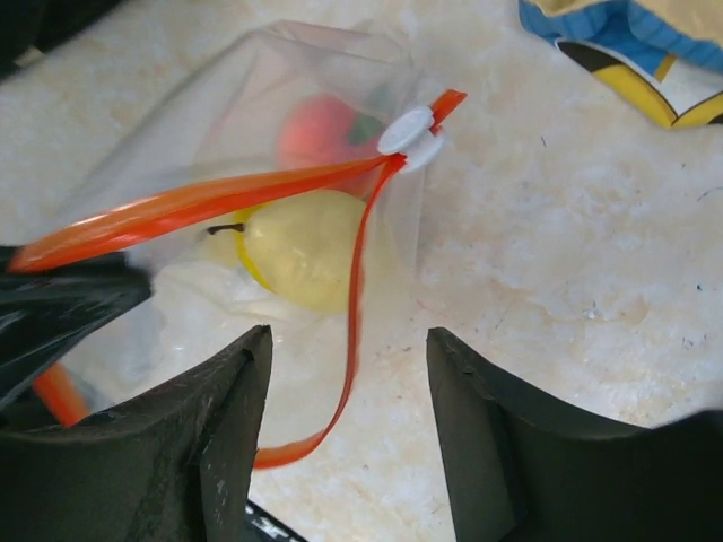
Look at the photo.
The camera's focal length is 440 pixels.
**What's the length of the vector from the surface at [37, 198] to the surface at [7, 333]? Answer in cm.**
43.4 centimetres

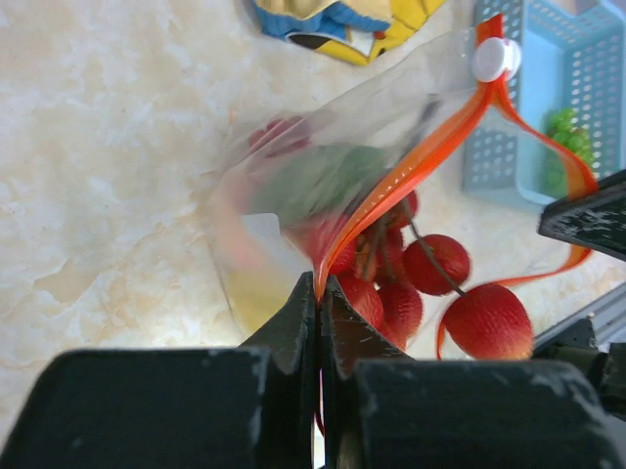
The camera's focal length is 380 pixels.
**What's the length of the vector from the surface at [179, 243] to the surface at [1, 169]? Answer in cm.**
13.5 centimetres

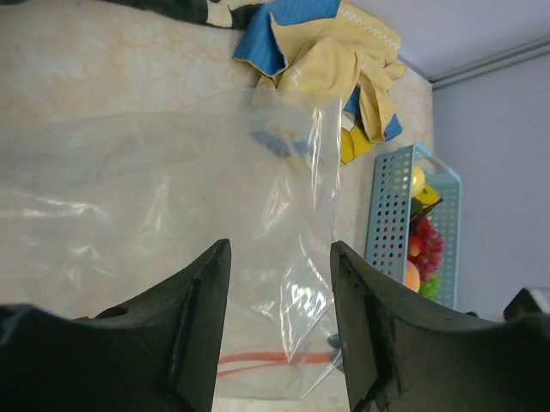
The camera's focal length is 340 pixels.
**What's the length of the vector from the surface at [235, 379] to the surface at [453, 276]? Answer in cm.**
47.9 centimetres

